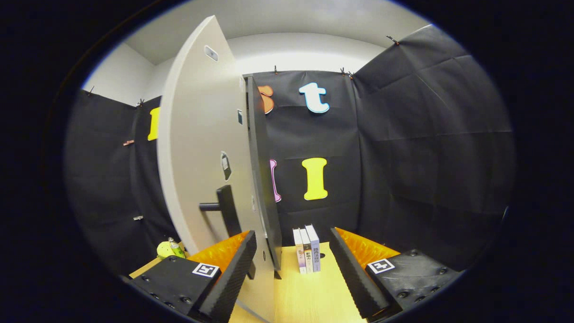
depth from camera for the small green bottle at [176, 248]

52.6 cm

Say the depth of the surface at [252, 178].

41.7 cm

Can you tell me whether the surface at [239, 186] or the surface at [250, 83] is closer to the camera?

the surface at [239, 186]

